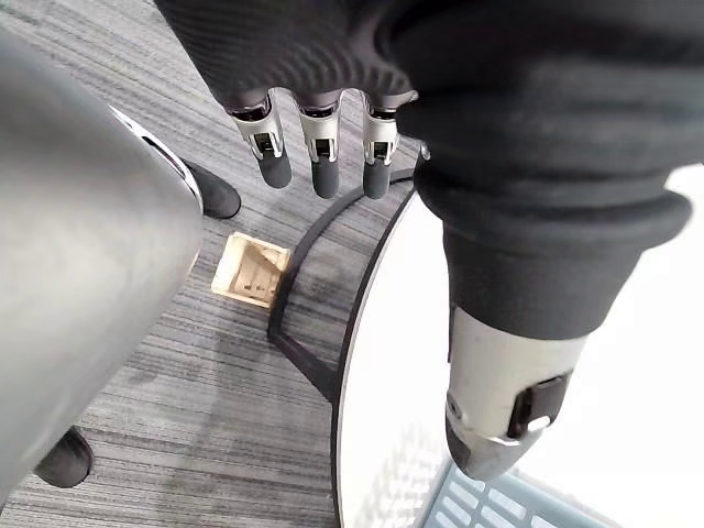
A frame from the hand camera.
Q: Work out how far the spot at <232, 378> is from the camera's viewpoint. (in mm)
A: 562 millimeters or so.
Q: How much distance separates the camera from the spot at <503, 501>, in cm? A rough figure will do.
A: Around 24 centimeters.
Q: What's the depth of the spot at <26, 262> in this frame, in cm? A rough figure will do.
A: Around 8 centimeters.
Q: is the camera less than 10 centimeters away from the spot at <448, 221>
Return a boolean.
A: true
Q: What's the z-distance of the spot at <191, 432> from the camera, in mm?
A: Maybe 541 millimeters.
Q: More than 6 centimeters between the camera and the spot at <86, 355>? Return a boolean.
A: true
